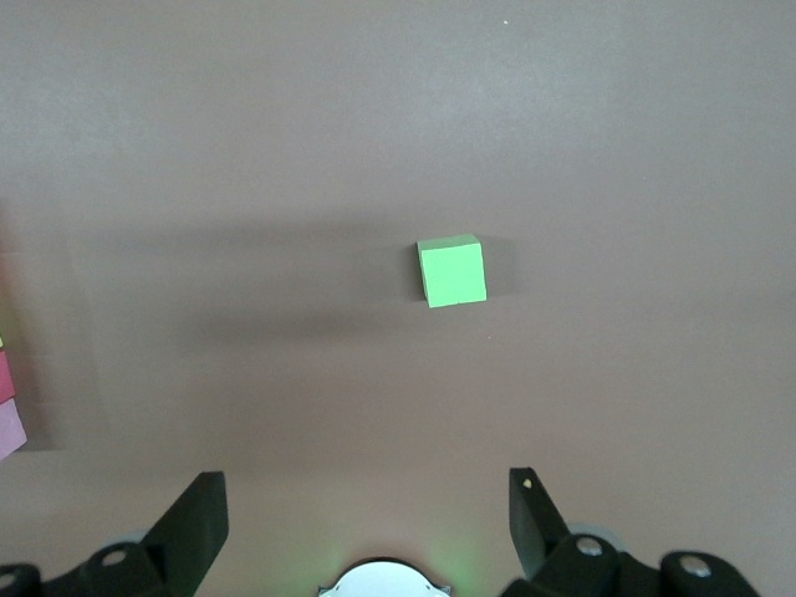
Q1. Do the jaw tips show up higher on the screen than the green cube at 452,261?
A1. no

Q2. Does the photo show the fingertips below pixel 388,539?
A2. no

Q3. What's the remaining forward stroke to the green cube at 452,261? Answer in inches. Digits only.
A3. 12.7

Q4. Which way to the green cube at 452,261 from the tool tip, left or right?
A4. right

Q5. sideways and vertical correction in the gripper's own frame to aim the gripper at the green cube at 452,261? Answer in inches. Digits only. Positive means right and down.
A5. (2.5, -2.4)

